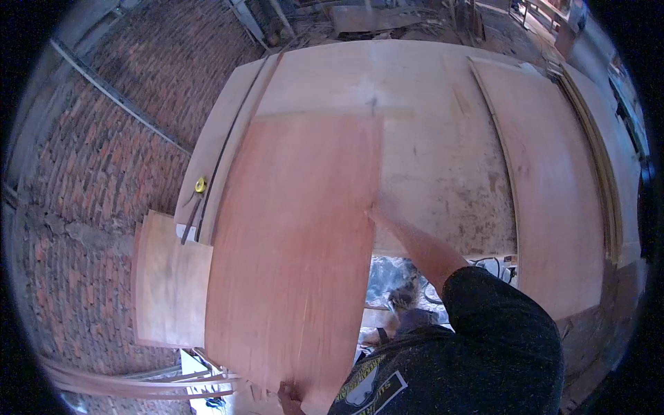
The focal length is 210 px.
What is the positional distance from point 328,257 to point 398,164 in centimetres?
40.5

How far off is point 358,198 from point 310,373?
627 millimetres

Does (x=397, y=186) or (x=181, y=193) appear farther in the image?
(x=181, y=193)

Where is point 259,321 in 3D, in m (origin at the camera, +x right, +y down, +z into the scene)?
(-0.251, 0.405, 0.660)

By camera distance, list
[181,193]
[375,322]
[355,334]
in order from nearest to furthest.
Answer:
[355,334]
[181,193]
[375,322]

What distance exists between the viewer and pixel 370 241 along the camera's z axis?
65.9 centimetres

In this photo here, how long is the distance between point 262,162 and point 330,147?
304 millimetres

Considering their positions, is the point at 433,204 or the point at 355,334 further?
the point at 433,204

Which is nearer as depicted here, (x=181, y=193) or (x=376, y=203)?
(x=376, y=203)

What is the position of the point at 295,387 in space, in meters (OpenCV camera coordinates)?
(-0.117, 0.621, 0.541)

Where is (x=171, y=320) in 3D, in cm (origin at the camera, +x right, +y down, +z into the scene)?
(-135.8, 95.5, 126.9)

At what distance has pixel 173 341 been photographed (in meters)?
1.229

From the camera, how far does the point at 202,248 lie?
5.348 feet

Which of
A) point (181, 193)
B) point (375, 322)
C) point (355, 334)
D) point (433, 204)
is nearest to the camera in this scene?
point (355, 334)

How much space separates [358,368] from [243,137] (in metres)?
1.028

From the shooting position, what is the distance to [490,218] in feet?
1.918

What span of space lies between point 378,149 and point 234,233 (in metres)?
0.650

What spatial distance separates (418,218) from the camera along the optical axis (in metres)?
0.651

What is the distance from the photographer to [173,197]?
1690 millimetres

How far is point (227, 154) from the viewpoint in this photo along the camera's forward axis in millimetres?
935

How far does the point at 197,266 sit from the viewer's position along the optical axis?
1.551 meters

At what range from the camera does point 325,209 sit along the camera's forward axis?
73.8 cm

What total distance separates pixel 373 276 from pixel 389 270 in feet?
0.395
